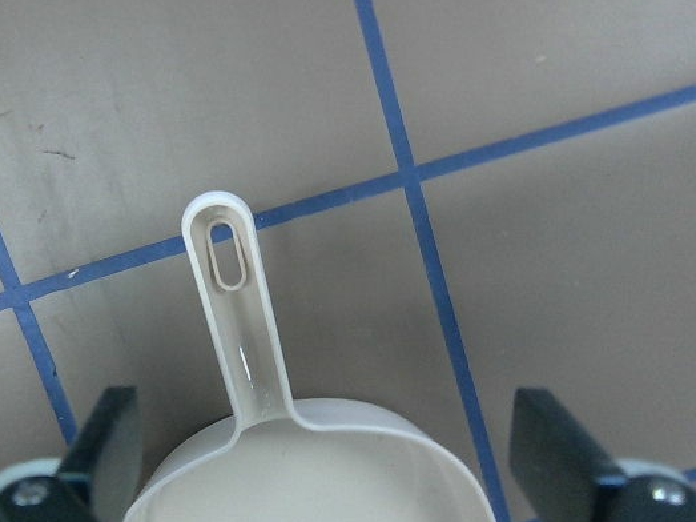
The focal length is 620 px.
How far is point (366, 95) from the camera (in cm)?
35.2
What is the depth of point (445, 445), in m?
0.373
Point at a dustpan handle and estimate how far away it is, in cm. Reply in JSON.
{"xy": [238, 308], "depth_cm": 35.8}
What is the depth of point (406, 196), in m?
0.358
